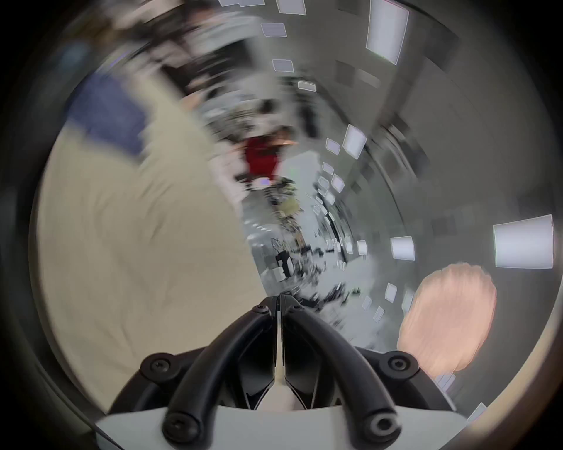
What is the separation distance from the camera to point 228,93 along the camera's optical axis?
1973mm

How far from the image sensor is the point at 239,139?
172.8cm

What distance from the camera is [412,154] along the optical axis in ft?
8.14

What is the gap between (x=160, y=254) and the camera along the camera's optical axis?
1.203 ft

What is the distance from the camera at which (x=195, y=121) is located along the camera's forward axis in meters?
0.90

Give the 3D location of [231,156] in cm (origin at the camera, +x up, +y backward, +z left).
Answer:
(64.2, -143.1, 47.0)

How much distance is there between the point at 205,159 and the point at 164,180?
20.01 inches

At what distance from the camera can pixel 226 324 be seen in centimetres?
54.4

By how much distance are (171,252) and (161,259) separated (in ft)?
0.15

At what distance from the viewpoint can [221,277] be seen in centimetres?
64.3

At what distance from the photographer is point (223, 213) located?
0.90 m

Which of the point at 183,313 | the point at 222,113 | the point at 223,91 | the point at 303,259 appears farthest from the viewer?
the point at 303,259

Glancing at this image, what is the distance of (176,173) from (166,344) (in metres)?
0.58

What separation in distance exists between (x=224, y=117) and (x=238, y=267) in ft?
5.61

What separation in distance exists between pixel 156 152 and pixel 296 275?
4.31 m

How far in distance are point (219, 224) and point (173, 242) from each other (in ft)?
1.24

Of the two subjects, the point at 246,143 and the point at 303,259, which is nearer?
the point at 246,143

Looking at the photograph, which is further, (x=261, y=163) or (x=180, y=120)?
(x=261, y=163)

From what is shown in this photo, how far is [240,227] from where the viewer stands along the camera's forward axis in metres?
1.12

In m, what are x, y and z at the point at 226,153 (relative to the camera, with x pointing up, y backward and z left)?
(0.662, -1.378, 0.507)

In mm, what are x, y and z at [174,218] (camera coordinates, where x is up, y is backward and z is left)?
(21, -475, 350)

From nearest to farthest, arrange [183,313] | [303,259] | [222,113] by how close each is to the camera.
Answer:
[183,313]
[222,113]
[303,259]

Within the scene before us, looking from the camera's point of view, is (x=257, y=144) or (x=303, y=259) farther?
(x=303, y=259)
